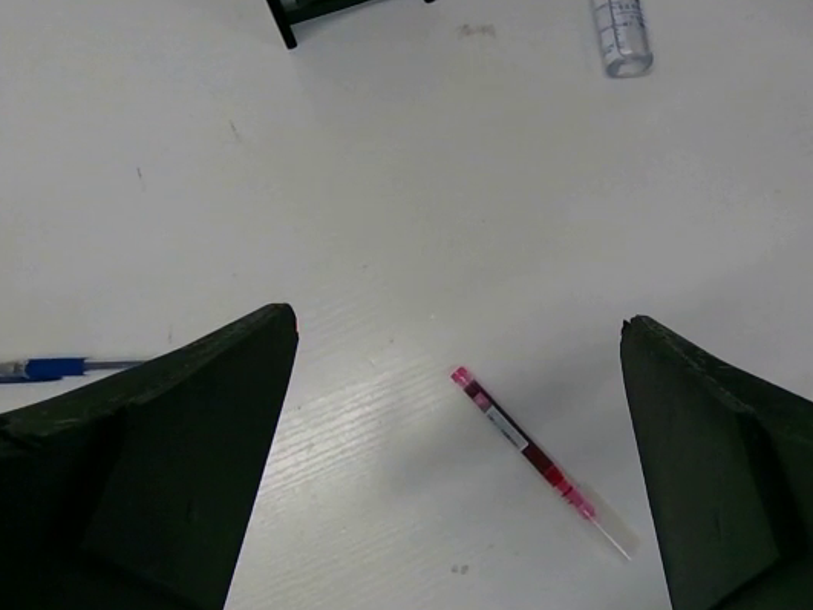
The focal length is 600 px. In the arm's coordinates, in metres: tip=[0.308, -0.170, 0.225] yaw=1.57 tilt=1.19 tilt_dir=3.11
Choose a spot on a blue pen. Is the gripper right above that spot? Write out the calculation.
Blue pen: pixel (51, 370)
Going straight down, the gripper lands at: (444, 391)
Error right in the picture ≈ -0.223 m
Error up in the picture ≈ 0.009 m
Picture right, in the arm's axes = (cos(yaw), sin(yaw)) = (cos(1.57), sin(1.57)) = (0.001, 1.000)
Picture up, in the arm's axes = (-sin(yaw), cos(yaw)) = (-1.000, 0.001)
Move = error right · picture right + error up · picture up = -0.223 · (0.001, 1.000) + 0.009 · (-1.000, 0.001) = (-0.009, -0.223) m
New position = tip + move = (0.308, -0.170) + (-0.009, -0.223) = (0.299, -0.393) m
Length of the move = √((-0.009)² + (-0.223)²) = 0.223 m
Lined up (within 0.02 m)? 0.223 ≥ 0.02, so no
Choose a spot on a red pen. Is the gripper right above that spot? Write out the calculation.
Red pen: pixel (541, 462)
Going straight down, the gripper lands at: (444, 391)
Error right in the picture ≈ 0.055 m
Error up in the picture ≈ -0.038 m
Picture right, in the arm's axes = (cos(yaw), sin(yaw)) = (cos(1.57), sin(1.57)) = (0.001, 1.000)
Picture up, in the arm's axes = (-sin(yaw), cos(yaw)) = (-1.000, 0.001)
Move = error right · picture right + error up · picture up = 0.055 · (0.001, 1.000) + (-0.038) · (-1.000, 0.001) = (0.038, 0.055) m
New position = tip + move = (0.308, -0.170) + (0.038, 0.055) = (0.346, -0.115) m
Length of the move = √(0.038² + 0.055²) = 0.067 m
Lined up (within 0.02 m)? 0.067 ≥ 0.02, so no
